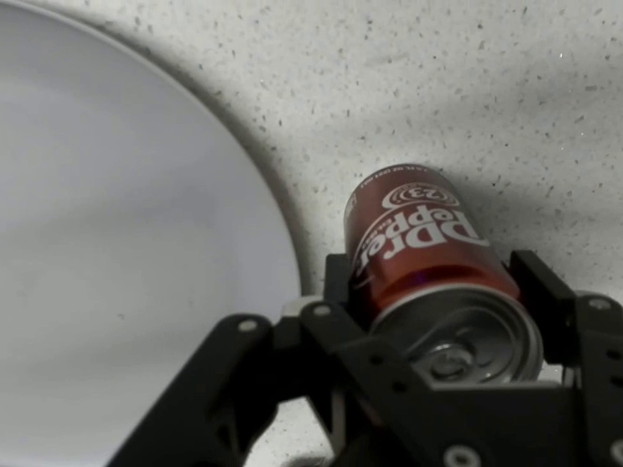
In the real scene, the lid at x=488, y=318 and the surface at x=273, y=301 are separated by 13 centimetres, point to point.
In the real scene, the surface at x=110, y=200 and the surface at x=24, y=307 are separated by 8 centimetres, point to point.
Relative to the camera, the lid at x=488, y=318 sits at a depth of 13 centimetres.
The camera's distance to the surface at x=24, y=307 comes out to 25 centimetres.
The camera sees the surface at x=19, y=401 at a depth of 28 centimetres.
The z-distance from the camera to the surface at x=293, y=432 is 29 centimetres.
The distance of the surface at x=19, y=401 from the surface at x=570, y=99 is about 33 centimetres.
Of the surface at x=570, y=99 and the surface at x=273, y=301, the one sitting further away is the surface at x=273, y=301.
